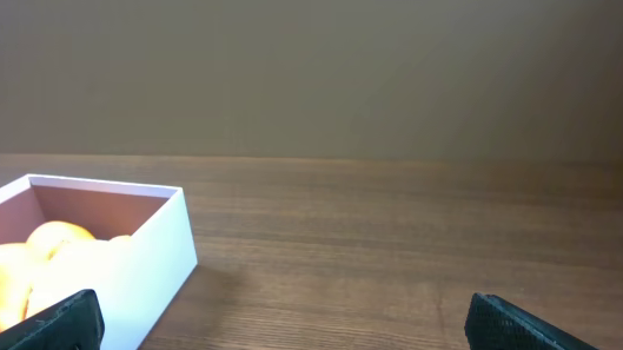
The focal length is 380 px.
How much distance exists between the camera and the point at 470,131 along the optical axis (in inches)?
23.69

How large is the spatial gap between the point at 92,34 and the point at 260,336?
541mm

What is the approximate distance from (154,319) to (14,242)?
19.4 cm

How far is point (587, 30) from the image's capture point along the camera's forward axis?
0.521m

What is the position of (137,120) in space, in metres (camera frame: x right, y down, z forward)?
(-0.303, -0.094, 0.648)

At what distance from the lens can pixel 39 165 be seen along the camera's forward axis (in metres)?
0.645

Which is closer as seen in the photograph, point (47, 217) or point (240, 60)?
point (47, 217)

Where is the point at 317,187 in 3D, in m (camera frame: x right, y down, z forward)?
(0.008, 0.018, 0.551)

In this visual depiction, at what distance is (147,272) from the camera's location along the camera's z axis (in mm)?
309

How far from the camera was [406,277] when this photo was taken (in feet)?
1.250

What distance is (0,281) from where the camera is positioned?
27.0 centimetres

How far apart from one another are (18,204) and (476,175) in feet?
1.925

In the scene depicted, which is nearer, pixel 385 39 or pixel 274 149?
pixel 385 39

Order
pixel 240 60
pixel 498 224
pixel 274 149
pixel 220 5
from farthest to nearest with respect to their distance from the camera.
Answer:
pixel 274 149
pixel 240 60
pixel 220 5
pixel 498 224

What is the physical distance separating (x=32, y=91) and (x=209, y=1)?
14.50 inches

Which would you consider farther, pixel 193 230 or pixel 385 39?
pixel 385 39

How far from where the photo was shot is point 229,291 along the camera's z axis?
0.366 meters

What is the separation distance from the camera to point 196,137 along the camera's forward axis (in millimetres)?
651

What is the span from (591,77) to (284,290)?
0.520 meters

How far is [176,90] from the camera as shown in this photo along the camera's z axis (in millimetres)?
615

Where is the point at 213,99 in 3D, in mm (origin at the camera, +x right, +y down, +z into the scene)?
(-160, -123, 617)

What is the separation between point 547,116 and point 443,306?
0.387 m

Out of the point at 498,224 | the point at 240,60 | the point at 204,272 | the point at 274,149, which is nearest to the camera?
the point at 204,272
